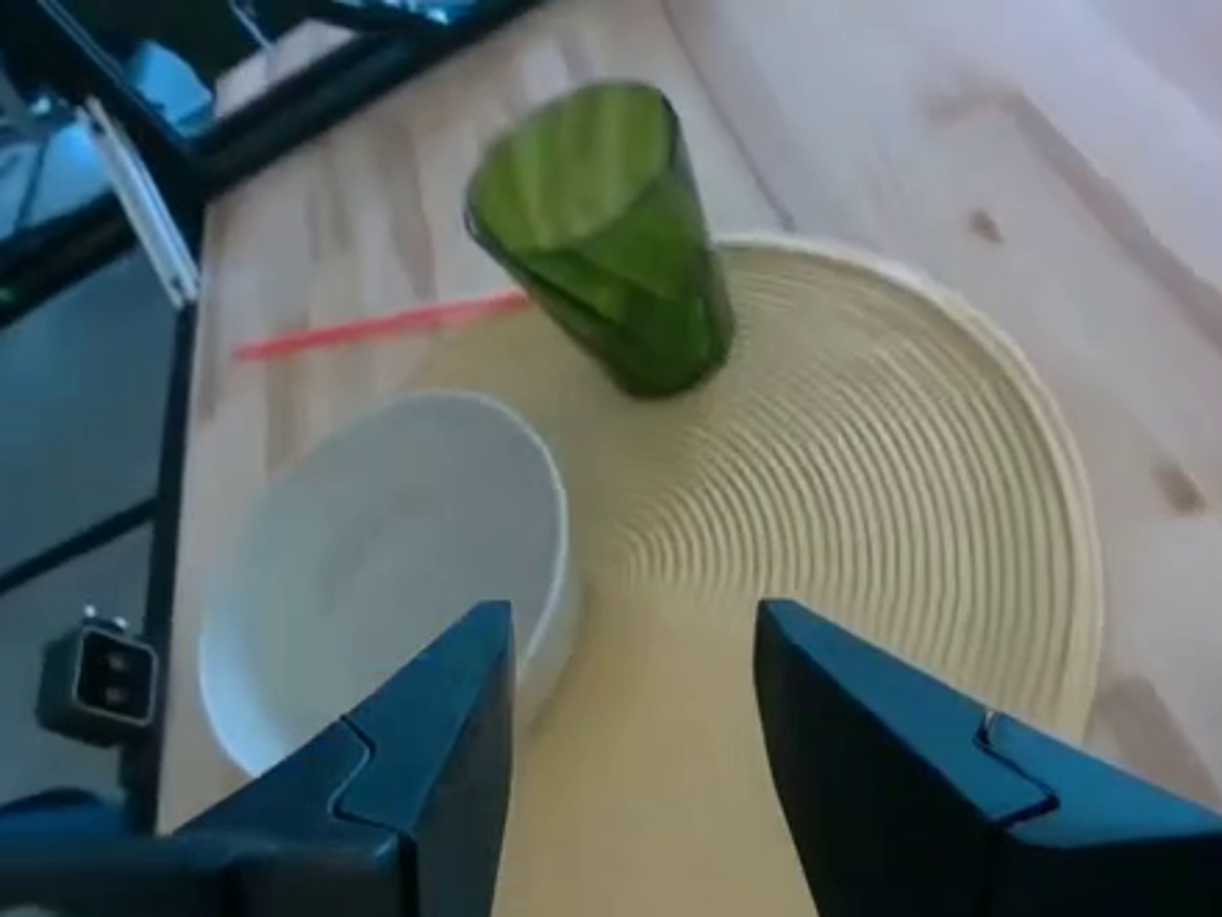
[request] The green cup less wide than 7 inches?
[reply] Yes.
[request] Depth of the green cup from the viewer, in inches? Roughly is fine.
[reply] 12 inches.
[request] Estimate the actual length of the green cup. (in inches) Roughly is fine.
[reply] 5 inches.
